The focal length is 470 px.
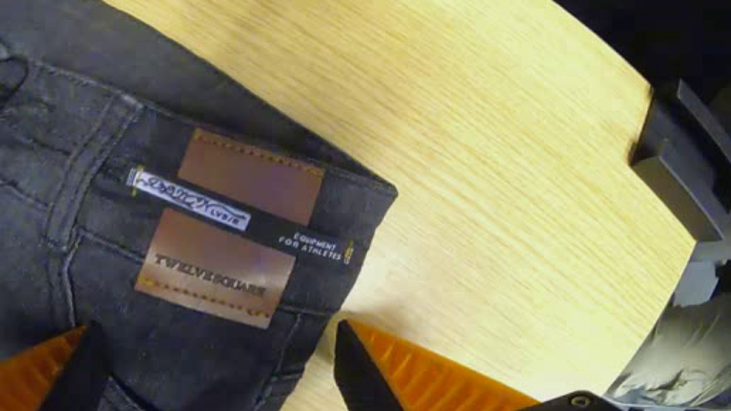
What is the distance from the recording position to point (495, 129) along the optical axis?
19.3 cm

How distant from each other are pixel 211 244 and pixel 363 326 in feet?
0.21

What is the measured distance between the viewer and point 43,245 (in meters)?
0.13

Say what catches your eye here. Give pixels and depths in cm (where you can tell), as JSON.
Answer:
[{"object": "back pocket", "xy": [204, 389], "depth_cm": 14.2}, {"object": "waist", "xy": [148, 148], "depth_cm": 14.3}, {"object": "dark box", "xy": [686, 155]}]

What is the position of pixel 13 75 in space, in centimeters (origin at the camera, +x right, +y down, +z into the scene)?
(-13.8, -5.7, 13.3)

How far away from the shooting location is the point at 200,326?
0.14m

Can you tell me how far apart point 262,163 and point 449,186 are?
0.255 ft

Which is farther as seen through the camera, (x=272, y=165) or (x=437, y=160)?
(x=437, y=160)

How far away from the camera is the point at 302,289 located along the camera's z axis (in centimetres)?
15.4

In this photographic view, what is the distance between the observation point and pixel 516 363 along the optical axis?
0.616 ft

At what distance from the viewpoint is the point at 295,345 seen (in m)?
0.15

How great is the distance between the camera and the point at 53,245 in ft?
0.43

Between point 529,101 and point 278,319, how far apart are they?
152 mm

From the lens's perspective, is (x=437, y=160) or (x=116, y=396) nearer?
(x=116, y=396)

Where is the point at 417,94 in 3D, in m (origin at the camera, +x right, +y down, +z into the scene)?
(0.023, -0.051, 0.185)

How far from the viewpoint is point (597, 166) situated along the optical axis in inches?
8.21

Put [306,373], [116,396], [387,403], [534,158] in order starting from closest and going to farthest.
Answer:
1. [387,403]
2. [116,396]
3. [306,373]
4. [534,158]
